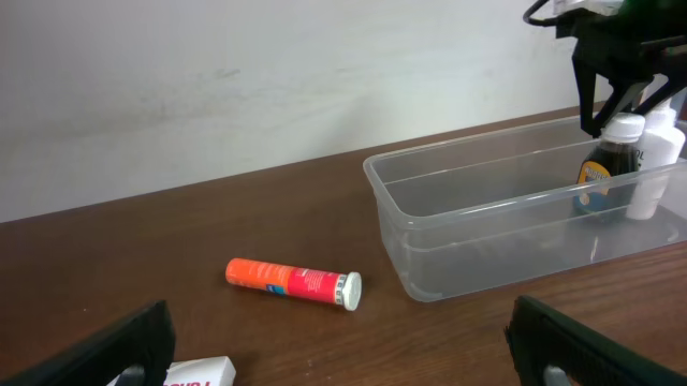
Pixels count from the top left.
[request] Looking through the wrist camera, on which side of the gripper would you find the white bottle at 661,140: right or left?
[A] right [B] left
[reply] A
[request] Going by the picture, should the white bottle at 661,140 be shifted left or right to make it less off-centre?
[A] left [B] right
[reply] A
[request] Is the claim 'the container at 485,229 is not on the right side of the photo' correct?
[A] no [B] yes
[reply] A
